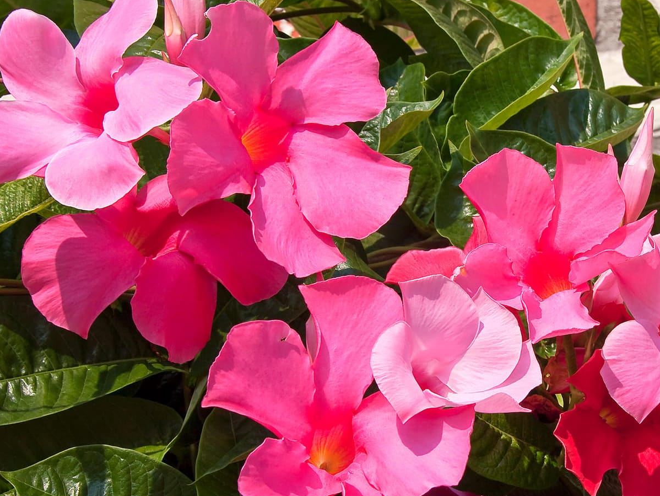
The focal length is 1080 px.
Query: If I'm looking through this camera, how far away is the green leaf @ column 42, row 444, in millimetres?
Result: 374 mm
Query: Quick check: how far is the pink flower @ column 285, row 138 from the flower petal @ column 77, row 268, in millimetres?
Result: 76 mm
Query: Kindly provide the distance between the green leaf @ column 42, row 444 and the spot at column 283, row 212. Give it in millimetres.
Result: 125 mm
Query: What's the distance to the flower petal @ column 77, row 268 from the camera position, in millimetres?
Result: 335 mm
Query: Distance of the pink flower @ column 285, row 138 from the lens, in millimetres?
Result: 351 mm
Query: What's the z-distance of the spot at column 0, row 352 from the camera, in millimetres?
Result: 367 mm
